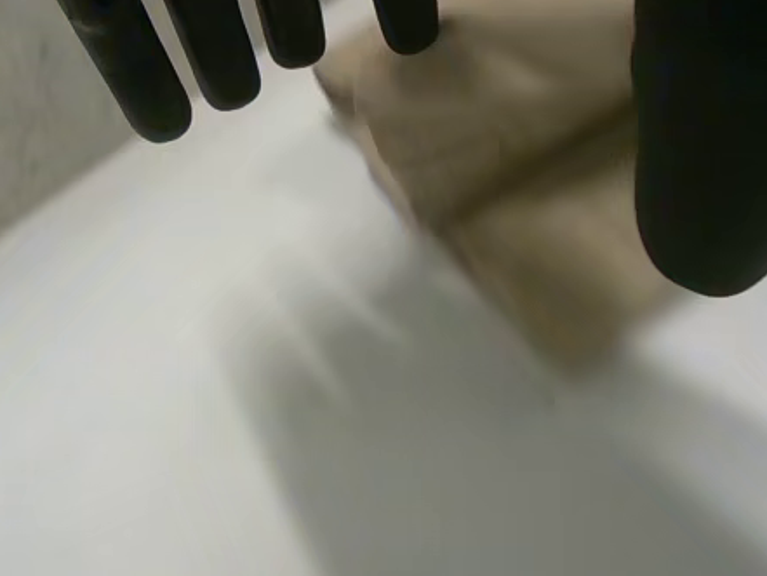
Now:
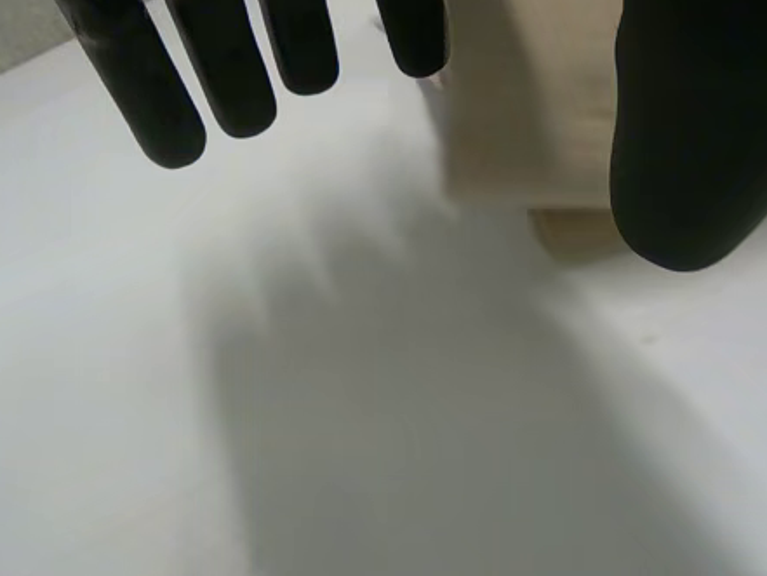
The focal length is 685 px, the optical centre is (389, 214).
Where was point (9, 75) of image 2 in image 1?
out of view
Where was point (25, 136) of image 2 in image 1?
out of view
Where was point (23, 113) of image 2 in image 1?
out of view
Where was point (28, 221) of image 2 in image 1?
out of view
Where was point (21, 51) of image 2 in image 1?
out of view
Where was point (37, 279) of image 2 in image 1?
out of view
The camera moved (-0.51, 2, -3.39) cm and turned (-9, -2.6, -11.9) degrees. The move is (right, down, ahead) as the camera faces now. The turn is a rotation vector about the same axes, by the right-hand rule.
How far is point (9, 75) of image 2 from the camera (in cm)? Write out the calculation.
Match in image 1: out of view, so can't triangulate
Depth by eye ~ 57.9 cm
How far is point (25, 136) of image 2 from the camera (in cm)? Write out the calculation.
Match in image 1: out of view, so can't triangulate
Depth by eye ~ 46.2 cm
